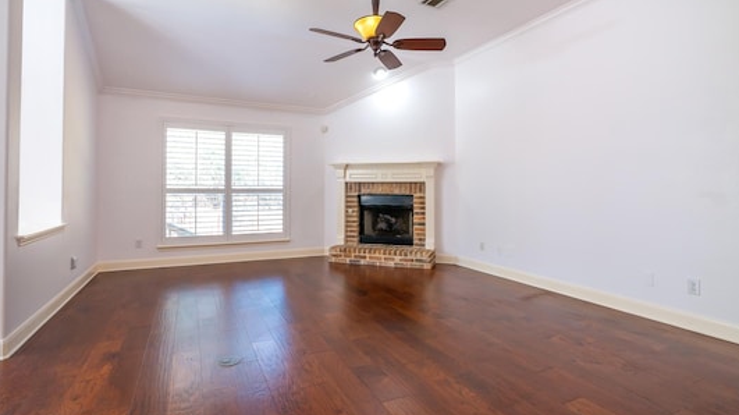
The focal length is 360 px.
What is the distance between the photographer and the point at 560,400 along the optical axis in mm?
1883

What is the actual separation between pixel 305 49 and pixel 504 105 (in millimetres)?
2530

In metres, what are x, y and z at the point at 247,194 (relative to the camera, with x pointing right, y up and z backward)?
(-1.99, 0.22, -5.82)

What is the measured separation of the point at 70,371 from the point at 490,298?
3311 mm

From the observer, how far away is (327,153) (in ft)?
20.8

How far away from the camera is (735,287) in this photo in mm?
2571

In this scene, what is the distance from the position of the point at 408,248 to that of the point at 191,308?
302cm

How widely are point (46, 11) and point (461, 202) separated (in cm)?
487

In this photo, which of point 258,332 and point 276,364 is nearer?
point 276,364

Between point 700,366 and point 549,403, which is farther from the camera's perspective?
point 700,366

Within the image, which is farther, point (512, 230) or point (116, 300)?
point (512, 230)

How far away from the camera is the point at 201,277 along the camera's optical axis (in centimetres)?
457

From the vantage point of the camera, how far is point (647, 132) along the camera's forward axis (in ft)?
9.85

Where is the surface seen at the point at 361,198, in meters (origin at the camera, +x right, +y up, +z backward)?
(-0.14, 0.16, -5.90)

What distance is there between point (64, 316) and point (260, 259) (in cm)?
281

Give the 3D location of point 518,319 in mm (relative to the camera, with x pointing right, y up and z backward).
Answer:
(1247, -933, -3045)

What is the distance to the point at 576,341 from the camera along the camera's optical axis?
8.55ft

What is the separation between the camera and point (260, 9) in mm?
3400

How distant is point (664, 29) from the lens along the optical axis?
285 centimetres

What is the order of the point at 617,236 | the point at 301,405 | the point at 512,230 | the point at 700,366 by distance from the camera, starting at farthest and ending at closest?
the point at 512,230
the point at 617,236
the point at 700,366
the point at 301,405

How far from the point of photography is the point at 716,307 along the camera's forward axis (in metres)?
2.67

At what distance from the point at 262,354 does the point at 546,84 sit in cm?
376

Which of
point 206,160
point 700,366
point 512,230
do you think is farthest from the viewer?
point 206,160
